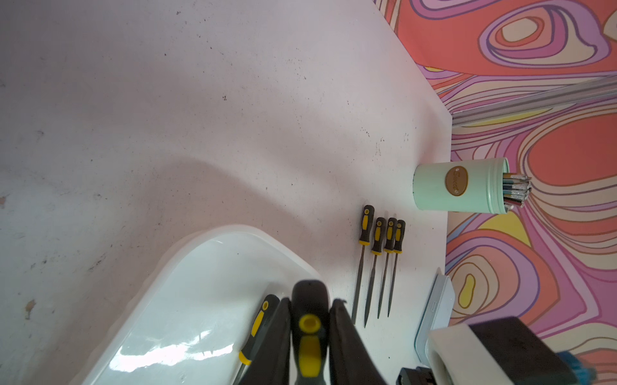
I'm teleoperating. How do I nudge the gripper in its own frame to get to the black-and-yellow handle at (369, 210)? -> The gripper should go 9.9 cm to the right, 10.1 cm down and 23.9 cm forward.
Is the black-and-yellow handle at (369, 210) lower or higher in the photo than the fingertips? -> The black-and-yellow handle at (369, 210) is higher in the photo.
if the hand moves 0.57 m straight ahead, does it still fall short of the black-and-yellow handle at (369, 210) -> No
